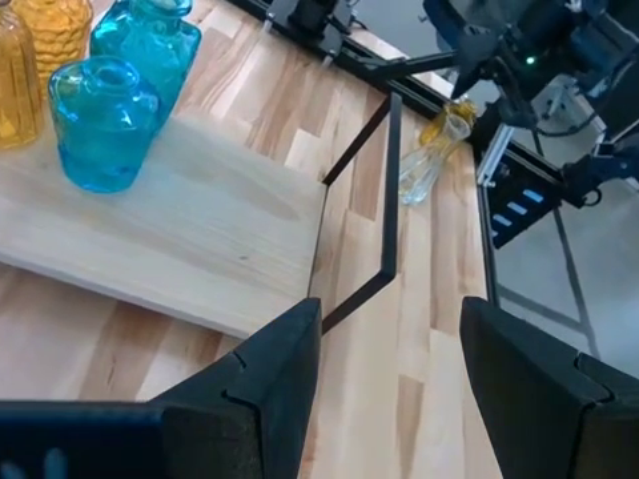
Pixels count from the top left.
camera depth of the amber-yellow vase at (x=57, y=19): 31 centimeters
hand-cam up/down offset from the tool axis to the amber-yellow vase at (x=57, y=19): 10 centimeters up
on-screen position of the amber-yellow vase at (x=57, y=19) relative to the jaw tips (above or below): above
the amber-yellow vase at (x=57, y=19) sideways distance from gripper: 23 centimeters to the left
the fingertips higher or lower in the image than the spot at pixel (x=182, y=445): higher
